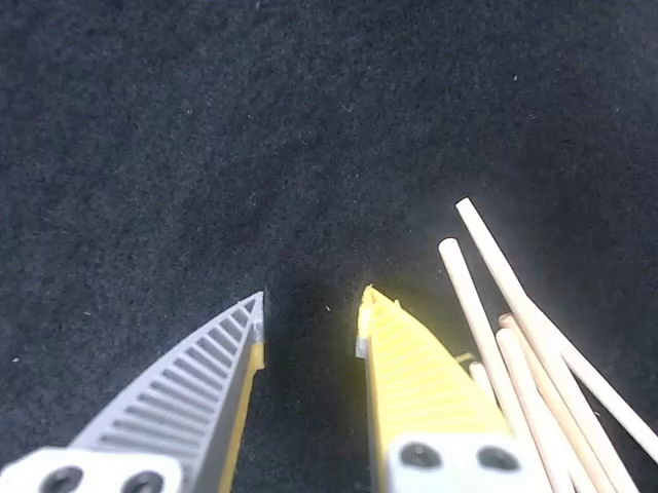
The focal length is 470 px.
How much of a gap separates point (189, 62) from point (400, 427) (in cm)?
11.5

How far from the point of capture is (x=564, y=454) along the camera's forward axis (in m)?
0.12

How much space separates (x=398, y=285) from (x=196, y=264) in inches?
2.38

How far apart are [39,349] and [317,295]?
80 millimetres

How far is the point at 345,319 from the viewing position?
14.0cm

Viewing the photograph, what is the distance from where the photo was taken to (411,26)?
14.4 centimetres

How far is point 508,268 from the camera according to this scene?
0.14 m

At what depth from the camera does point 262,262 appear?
0.454 feet

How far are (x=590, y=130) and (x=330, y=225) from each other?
8.8 centimetres

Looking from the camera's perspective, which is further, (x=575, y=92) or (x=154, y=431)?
(x=575, y=92)

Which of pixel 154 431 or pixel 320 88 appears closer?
pixel 154 431

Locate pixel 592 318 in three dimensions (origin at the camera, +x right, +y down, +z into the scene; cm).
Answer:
(8.6, 2.5, 14.7)

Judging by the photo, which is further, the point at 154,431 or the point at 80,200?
the point at 80,200

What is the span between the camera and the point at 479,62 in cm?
14.6

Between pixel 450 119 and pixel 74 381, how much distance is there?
0.443ft

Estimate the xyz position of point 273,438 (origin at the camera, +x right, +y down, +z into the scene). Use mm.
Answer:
(-13, 58, 138)

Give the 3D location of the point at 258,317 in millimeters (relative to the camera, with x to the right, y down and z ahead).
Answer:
(-16, 21, 124)

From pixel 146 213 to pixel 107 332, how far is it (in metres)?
0.04

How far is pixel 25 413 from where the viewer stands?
132 mm

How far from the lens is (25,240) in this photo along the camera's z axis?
0.436 feet

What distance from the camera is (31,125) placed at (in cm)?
13.3
